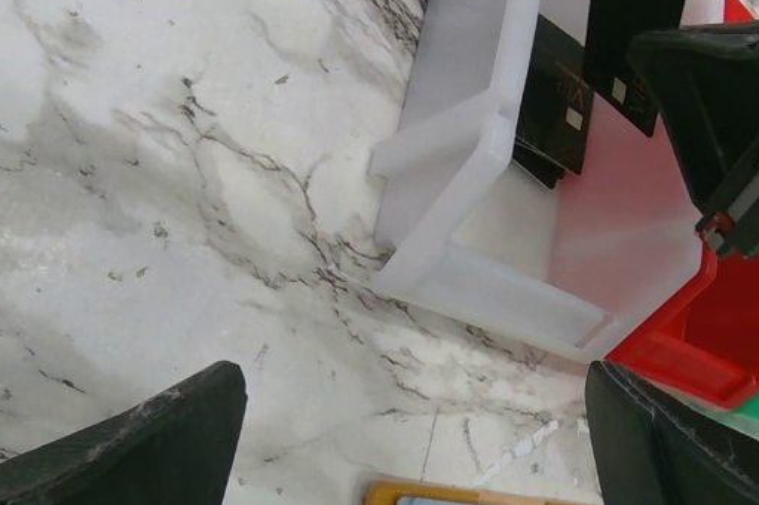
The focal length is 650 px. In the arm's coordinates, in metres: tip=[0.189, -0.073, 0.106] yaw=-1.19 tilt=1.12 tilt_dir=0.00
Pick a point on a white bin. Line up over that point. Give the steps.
White bin: at (496, 232)
Where the gripper would land: (254, 377)
Error right in the picture ≈ 0.114 m
Error up in the picture ≈ 0.067 m
Picture right, in the arm's axes = (cos(yaw), sin(yaw)) = (cos(-1.19), sin(-1.19)) = (0.372, -0.928)
Picture up, in the arm's axes = (-sin(yaw), cos(yaw)) = (0.928, 0.372)
Move = error right × picture right + error up × picture up = 0.114 × (0.372, -0.928) + 0.067 × (0.928, 0.372) = (0.105, -0.081) m
Goal = tip + move = (0.189, -0.073) + (0.105, -0.081) = (0.294, -0.154) m
Length of the move = √(0.105² + (-0.081)²) = 0.133 m
Lined up to begin with (within 0.02 m)? 0.133 ≥ 0.02, so no
